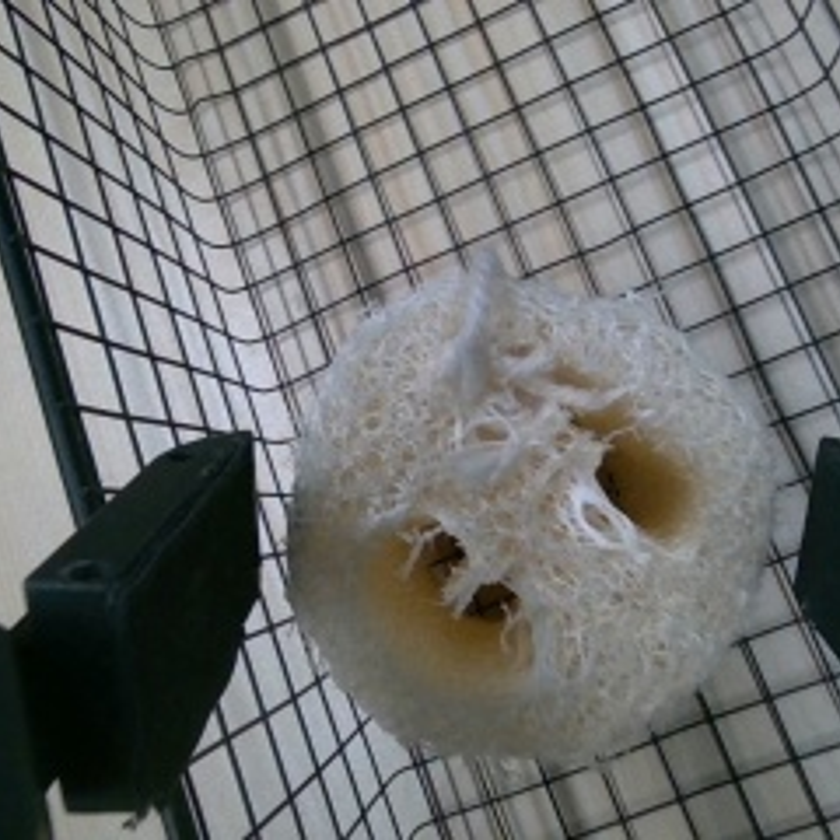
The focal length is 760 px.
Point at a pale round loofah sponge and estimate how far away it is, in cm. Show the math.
Pixel: (530, 519)
Edges: (459, 754), (588, 303)
Span in pixels = sqrt((588 - 459)^2 + (754 - 303)^2) = 469 px
Physical span ≈ 5.7 cm
Depth = focal length * physical span / span in pixels = 760 * 5.7 / 469 = 9.2 cm
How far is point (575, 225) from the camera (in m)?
0.176
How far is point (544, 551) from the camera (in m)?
0.091
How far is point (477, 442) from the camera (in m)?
0.089
